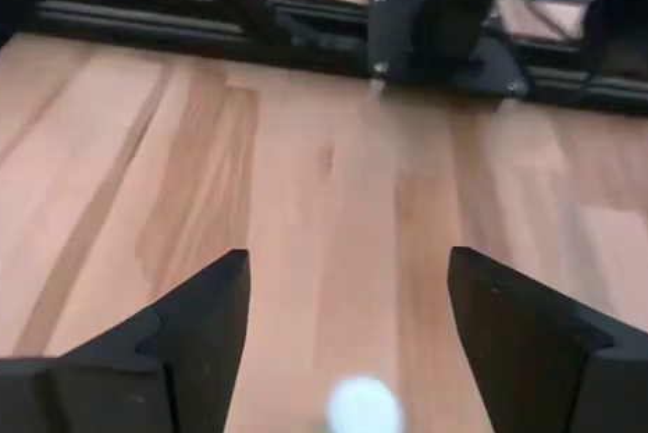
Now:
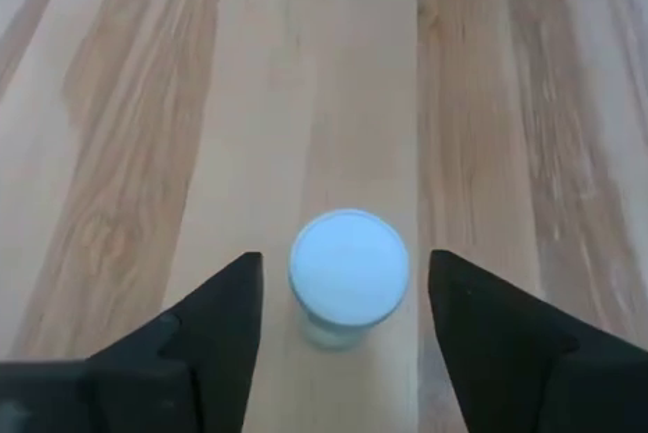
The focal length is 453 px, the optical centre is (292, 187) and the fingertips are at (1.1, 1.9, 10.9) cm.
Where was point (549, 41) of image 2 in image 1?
[486, 225]
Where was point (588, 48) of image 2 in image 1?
[512, 234]
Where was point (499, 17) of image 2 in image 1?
[451, 207]
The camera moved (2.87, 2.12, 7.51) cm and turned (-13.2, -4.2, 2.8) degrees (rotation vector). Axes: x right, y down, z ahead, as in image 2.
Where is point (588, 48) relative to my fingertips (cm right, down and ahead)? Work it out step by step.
In image 1: (512, 234)
Lens distortion: small
Without the rotation = (512, 234) rotated by (13.2, 4.2, -2.8) degrees = (556, 117)
Disparity in y = 117 - 48 = 69 px
Pixels from centre = 117 - 187 = -70 px
Depth = (focal length · move down - pixels from centre · move ahead) / disparity = (453 · 2.12 - (-70) · 7.51) / 69 = (960.36 - (-525.7)) / 69 = 1486.06 / 69 = 21.5 cm
Right of the camera ≈ 14.2 cm
Down from the camera ≈ -6.7 cm
From the fingertips = (right, down, depth) - fingertips = (14.2, -6.7, 21.5) - (1.1, 1.9, 10.9) = (13.1, -8.6, 10.6) cm
Between the fingers? no
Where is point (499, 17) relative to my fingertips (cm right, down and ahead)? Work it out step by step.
In image 1: (451, 207)
Lens distortion: small
Without the rotation = (451, 207) rotated by (13.2, 4.2, -2.8) degrees = (491, 92)
Disparity in y = 92 - 17 = 75 px
Pixels from centre = 92 - 187 = -95 px
Depth = (focal length · move down - pixels from centre · move ahead) / disparity = (453 · 2.12 - (-95) · 7.51) / 75 = (960.36 - (-713.45)) / 75 = 1673.81 / 75 = 22.3 cm
Right of the camera = (x - centre x) · depth / focal length = (499 - 292) · 22.3 / 453 = 10.2 cm
Down from the camera = (y - centre y) · depth / focal length = (17 - 187) · 22.3 / 453 = -8.4 cm
From the fingertips = (right, down, depth) - fingertips = (10.2, -8.4, 22.3) - (1.1, 1.9, 10.9) = (9.1, -10.3, 11.4) cm
Between the fingers? no
